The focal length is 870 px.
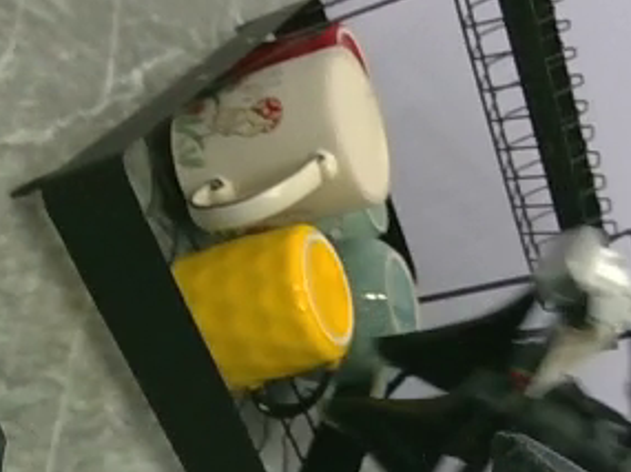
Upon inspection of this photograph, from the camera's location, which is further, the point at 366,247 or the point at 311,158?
the point at 366,247

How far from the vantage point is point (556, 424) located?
1.463ft

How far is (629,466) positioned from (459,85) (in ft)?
1.880

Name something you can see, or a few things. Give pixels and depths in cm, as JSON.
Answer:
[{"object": "cream cup", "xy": [282, 142], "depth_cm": 52.5}, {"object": "grey-green cup", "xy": [375, 284], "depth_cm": 60.8}, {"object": "yellow cup", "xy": [264, 309], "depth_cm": 48.3}]

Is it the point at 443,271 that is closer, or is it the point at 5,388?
the point at 5,388

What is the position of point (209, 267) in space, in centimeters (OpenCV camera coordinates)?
(-6.2, 1.9, 50.6)

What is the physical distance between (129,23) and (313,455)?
328 mm

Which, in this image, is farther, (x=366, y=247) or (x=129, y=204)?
(x=366, y=247)

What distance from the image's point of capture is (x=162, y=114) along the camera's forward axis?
474 mm

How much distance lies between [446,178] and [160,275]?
1.786 ft

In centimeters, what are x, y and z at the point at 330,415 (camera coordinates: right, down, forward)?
(0.9, 10.8, 51.3)

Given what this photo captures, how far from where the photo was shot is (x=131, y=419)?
488mm

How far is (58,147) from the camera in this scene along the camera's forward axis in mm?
492

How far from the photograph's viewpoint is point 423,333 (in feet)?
1.792

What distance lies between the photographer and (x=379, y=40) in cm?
99.5

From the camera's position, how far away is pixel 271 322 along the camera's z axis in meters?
0.483

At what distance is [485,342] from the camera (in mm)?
515

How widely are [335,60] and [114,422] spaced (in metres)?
0.252
